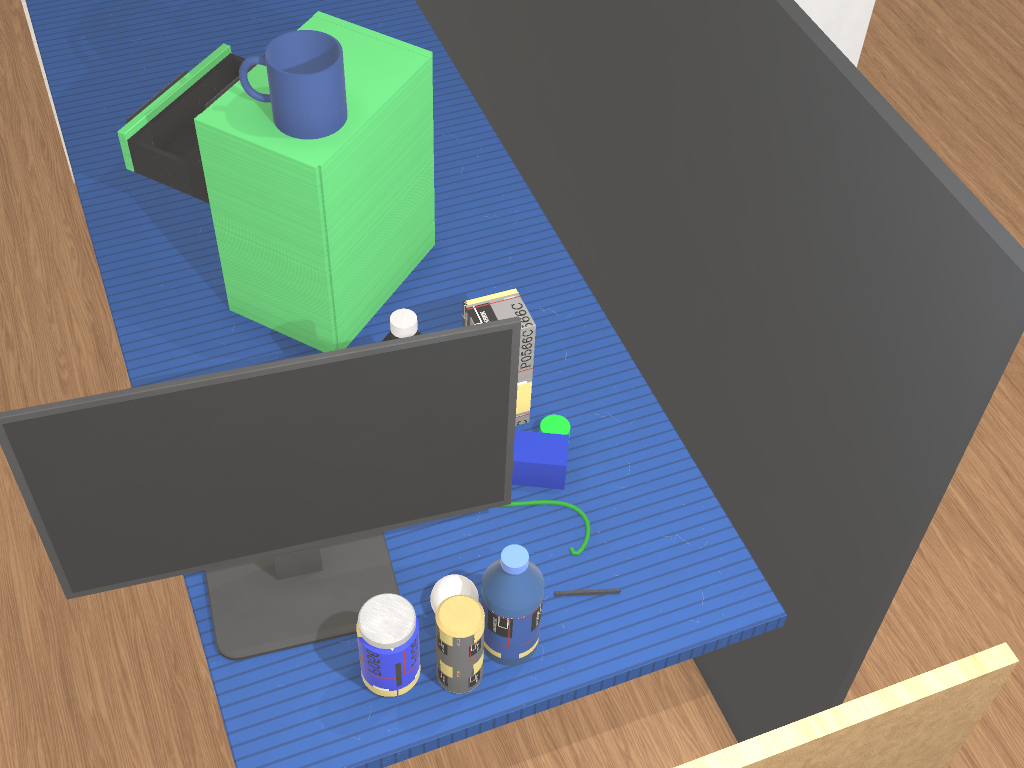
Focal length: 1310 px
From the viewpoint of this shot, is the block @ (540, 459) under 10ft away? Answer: Yes
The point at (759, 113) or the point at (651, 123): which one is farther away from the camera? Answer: The point at (651, 123)
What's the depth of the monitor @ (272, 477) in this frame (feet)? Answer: 4.6ft
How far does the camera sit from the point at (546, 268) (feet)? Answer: 6.4ft
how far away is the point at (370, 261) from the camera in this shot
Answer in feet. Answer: 5.9ft
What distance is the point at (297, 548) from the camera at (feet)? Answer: 5.0ft
